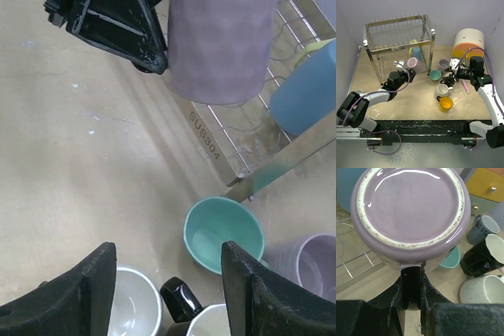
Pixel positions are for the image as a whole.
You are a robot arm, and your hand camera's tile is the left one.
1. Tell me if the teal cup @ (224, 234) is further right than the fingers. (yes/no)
Yes.
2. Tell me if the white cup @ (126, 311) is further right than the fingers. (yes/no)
No.
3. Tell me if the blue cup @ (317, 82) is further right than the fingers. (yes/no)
Yes.
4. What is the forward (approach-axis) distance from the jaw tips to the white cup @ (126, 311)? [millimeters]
67 millimeters more.
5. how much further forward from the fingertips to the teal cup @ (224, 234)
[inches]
Approx. 6.3 inches.
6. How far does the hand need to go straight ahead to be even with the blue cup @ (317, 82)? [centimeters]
Estimated 27.3 centimeters.
